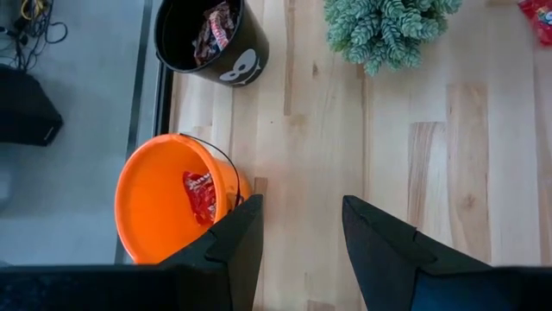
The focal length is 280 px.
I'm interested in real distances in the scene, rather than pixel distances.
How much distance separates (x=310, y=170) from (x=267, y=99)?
133 millimetres

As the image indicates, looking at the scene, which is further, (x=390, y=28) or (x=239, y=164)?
(x=239, y=164)

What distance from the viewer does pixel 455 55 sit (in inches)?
13.69

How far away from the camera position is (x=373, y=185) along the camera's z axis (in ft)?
1.218

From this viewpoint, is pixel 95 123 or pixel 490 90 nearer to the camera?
pixel 490 90

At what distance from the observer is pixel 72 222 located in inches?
74.20

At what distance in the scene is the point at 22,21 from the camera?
7.648 ft

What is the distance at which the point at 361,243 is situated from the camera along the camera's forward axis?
8.7cm

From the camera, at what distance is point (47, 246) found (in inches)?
77.41

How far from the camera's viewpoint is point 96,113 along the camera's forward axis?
1.899 metres

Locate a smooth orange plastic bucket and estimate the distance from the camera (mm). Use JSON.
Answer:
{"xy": [151, 212], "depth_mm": 391}

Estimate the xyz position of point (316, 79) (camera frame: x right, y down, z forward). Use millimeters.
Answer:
(57, -118, 416)

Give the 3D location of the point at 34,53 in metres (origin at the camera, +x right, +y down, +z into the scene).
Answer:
(-1.975, -0.850, 2.243)

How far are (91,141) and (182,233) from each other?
1.873 m

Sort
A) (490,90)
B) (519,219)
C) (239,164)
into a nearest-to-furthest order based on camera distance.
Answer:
(519,219) < (490,90) < (239,164)

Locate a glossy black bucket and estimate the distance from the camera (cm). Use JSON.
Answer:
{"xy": [246, 64], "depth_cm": 40.3}

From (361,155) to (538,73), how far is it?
0.704ft

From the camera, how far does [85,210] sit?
1.845 m

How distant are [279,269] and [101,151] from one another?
1866 millimetres
